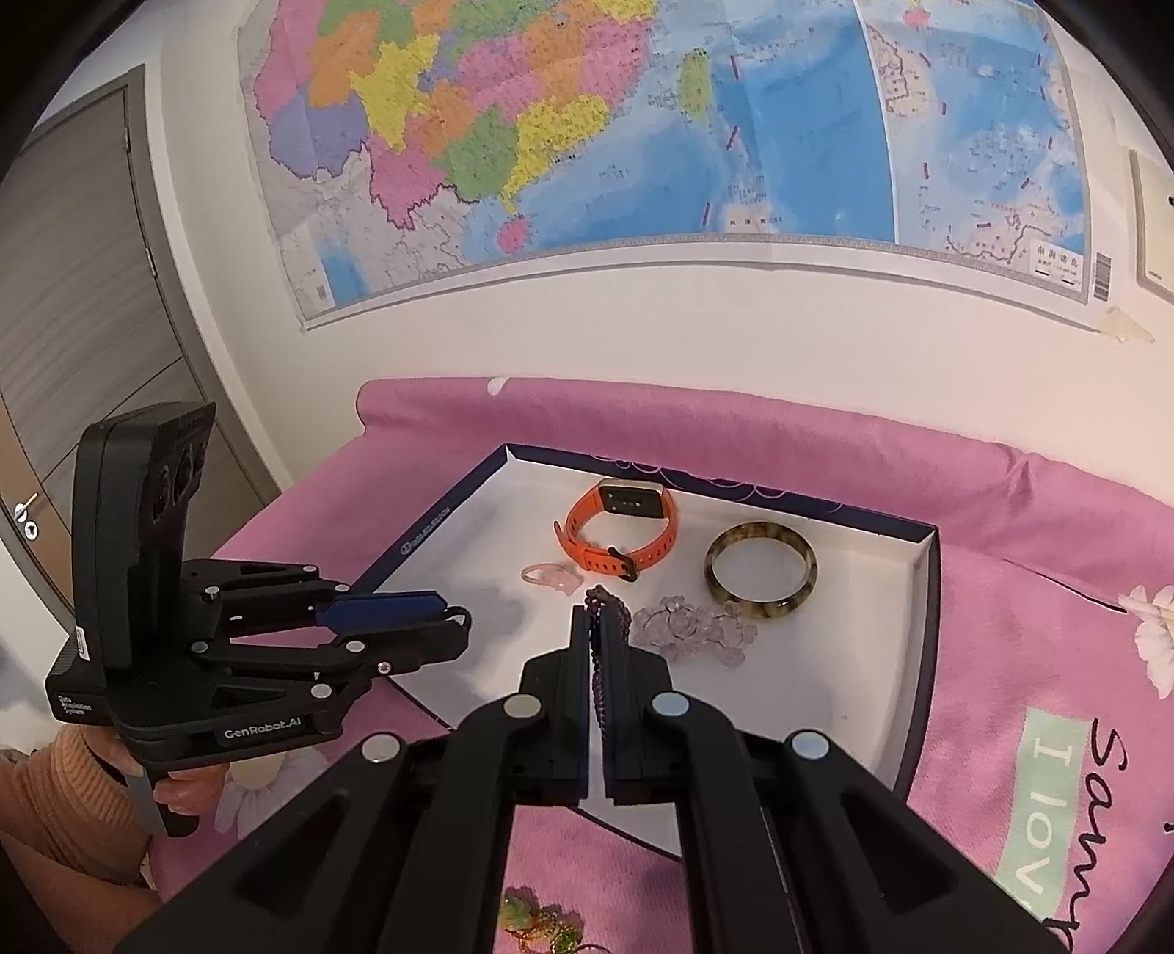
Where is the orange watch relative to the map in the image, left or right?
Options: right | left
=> right
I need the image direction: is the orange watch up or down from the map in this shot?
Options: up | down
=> down
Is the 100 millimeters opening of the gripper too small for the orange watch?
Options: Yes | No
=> No
